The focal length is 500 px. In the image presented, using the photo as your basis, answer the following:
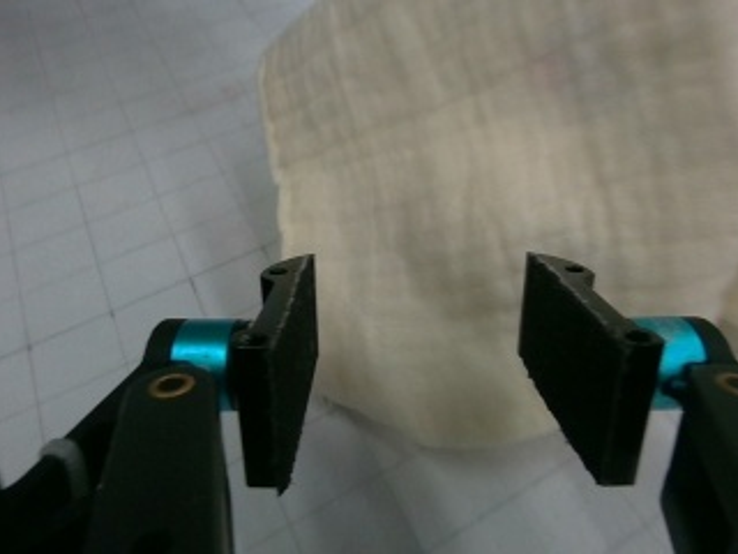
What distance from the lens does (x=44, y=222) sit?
6.61 inches

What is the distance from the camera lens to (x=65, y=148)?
0.620 ft

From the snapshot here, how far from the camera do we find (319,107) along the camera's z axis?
0.194 m

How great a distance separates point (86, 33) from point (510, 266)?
22.6 centimetres

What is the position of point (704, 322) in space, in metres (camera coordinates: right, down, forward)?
(0.055, 0.007, 0.082)

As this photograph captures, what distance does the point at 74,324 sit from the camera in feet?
0.477

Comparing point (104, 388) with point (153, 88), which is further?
point (153, 88)

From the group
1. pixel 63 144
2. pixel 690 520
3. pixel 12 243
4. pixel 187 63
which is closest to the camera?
pixel 690 520

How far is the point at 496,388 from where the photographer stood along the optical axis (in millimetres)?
128

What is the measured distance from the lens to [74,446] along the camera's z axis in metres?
0.064

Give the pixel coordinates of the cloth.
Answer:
[526,151]

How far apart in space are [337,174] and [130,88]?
10.4 cm

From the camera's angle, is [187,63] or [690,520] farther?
[187,63]

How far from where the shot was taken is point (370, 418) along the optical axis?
0.417 ft

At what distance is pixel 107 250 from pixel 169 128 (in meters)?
0.060

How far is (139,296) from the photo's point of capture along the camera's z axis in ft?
0.492

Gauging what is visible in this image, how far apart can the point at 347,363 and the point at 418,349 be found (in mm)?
20

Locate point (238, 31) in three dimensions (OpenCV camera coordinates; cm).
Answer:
(-6.0, -11.4, 23.1)
